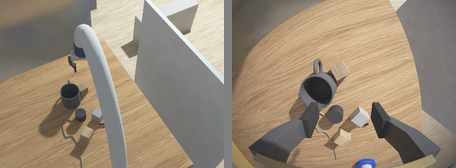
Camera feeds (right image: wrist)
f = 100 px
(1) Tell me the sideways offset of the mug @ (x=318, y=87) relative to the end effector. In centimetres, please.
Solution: left 7.6
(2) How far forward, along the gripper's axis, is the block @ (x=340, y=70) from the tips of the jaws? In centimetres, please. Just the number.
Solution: 15.5
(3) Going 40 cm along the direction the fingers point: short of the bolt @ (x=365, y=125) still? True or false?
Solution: False
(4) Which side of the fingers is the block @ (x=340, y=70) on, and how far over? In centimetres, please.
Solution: left 1.3
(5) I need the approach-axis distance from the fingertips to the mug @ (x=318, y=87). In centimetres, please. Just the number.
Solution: 18.8
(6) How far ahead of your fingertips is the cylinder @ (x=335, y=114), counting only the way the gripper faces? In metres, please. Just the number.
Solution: 0.151
